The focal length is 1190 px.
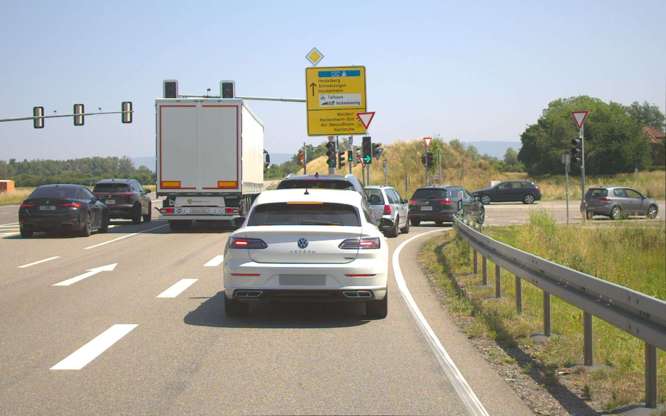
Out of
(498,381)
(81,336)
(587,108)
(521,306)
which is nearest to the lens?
(498,381)

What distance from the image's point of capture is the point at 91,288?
17.0m

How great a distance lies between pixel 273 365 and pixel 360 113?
42555mm

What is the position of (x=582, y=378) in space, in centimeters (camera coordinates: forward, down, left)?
(960, 140, -204)

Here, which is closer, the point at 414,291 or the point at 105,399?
the point at 105,399

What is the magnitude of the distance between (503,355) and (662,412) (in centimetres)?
296

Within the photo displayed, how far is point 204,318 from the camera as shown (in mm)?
12933

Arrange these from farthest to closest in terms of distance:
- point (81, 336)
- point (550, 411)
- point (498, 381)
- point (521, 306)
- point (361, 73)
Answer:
point (361, 73) > point (521, 306) > point (81, 336) > point (498, 381) > point (550, 411)

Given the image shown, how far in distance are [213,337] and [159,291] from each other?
15.9 ft

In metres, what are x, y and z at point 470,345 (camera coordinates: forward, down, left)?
(11.15, 1.32, -1.31)

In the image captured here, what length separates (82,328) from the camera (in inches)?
485

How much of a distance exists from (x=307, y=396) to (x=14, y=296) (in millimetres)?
8580

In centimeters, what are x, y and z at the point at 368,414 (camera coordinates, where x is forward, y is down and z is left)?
(779, 137, -25)

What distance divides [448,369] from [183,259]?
565 inches

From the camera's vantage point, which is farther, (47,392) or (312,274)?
(312,274)

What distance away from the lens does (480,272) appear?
20.2 metres

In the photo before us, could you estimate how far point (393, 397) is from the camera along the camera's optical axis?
8.47 meters

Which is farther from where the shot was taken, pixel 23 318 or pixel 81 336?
pixel 23 318

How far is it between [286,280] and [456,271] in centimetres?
857

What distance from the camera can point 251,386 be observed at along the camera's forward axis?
8884mm

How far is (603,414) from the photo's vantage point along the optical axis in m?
8.09

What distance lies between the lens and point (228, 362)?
10.1 meters

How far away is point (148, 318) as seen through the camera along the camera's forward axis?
13136 millimetres
